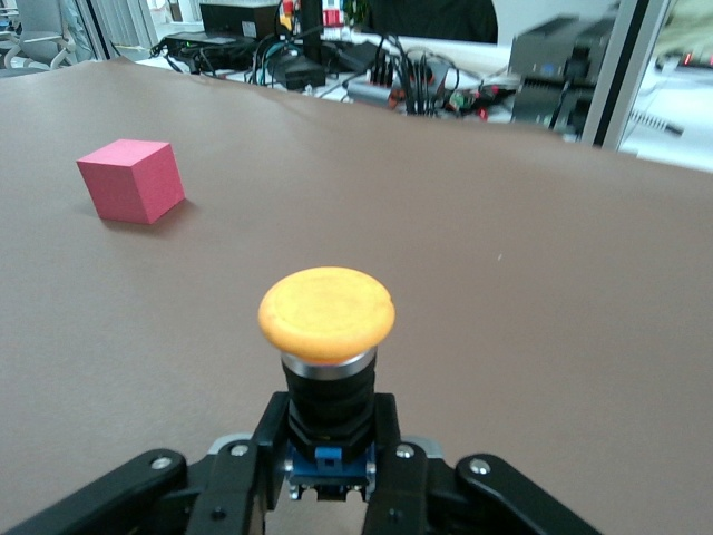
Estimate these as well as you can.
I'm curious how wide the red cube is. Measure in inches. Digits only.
3.2
